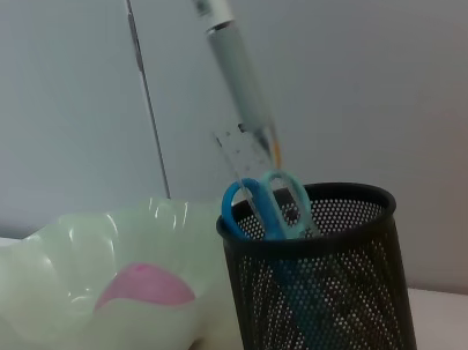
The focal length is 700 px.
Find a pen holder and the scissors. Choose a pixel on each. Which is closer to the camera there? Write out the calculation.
Pen holder: at (321, 281), depth: about 29.5 cm
Scissors: at (273, 205), depth: about 34.3 cm
Compare the depths: 29.5 < 34.3
Closer to the camera: pen holder
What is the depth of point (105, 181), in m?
0.653
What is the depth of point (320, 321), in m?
0.300
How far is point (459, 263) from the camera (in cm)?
43.8
